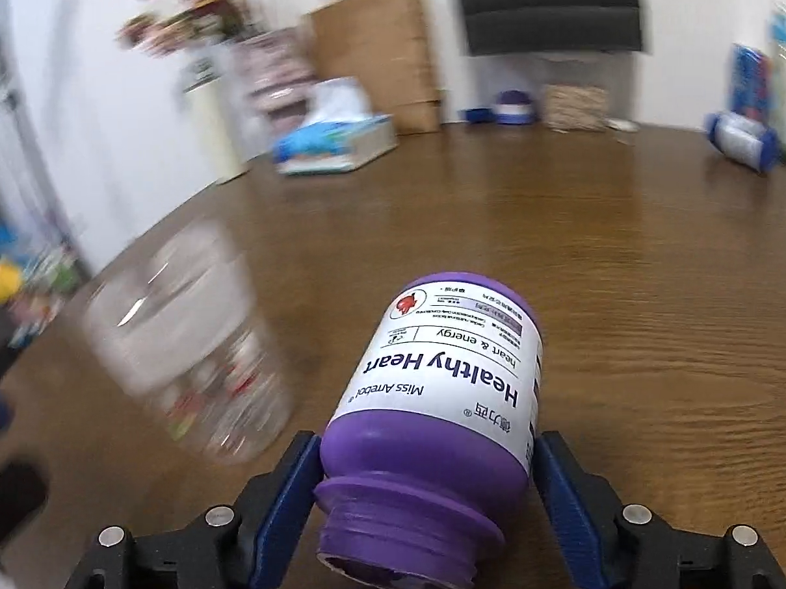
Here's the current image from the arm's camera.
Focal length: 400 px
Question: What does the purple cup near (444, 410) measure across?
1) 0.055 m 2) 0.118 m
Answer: 1) 0.055 m

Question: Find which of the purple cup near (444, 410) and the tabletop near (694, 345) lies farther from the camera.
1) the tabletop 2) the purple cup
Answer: 1) the tabletop

